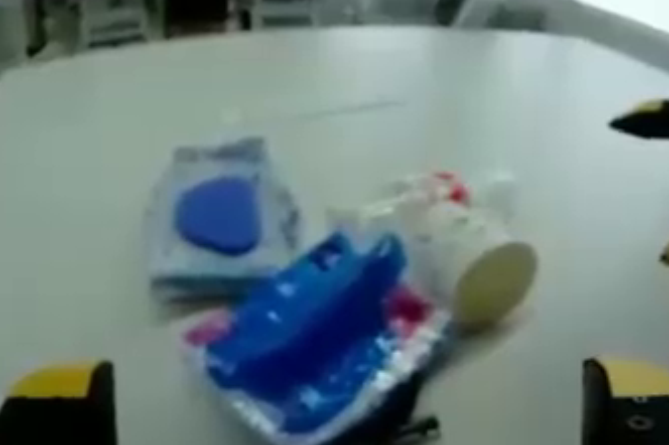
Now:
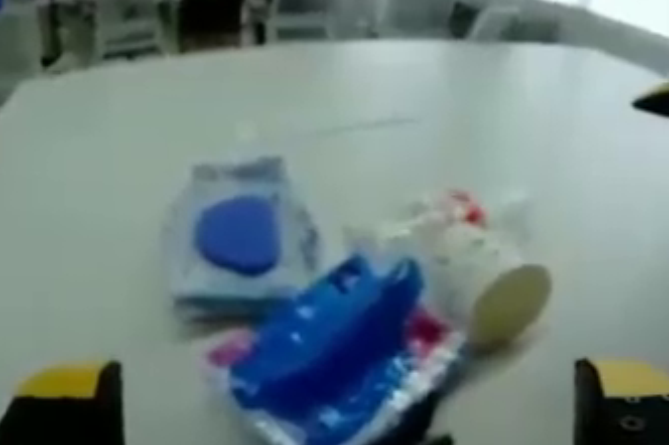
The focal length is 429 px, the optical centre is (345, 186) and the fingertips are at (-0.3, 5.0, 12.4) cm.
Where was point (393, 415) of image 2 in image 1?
[376, 396]
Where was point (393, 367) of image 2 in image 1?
[376, 347]
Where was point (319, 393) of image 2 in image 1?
[298, 373]
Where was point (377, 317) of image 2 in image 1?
[358, 294]
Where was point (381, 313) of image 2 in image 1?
[362, 290]
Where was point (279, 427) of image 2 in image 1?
[257, 408]
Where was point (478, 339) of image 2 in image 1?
[463, 318]
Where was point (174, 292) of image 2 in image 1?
[154, 273]
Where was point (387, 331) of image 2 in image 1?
[368, 309]
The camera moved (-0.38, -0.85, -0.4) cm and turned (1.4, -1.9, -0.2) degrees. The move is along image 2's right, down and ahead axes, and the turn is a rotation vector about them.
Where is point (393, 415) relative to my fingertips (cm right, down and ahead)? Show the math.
In image 1: (376, 396)
Lens distortion: too large to triangulate
Depth by eye ≈ 21.0 cm
Right of the camera ≈ 2.7 cm
Down from the camera ≈ 12.6 cm
Offset = (right, down, depth) - fingertips = (2.7, 12.6, 21.0) - (-0.3, 5.0, 12.4) = (3.0, 7.6, 8.6) cm
Would closing now pinch that exact spot? no
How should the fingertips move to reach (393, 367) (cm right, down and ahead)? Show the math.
In image 1: (376, 347)
Lens distortion: small
Corrected for the turn = (376, 347) rotated by (-1.4, 1.9, 0.2) degrees = (390, 360)
Parallax in y = 360 - 367 = -7 px, too small to triangulate
Depth by eye ≈ 23.8 cm
Right of the camera ≈ 2.9 cm
Down from the camera ≈ 10.8 cm
Offset = (right, down, depth) - fingertips = (2.9, 10.8, 23.8) - (-0.3, 5.0, 12.4) = (3.2, 5.8, 11.4) cm
Would closing now pinch that exact spot? no
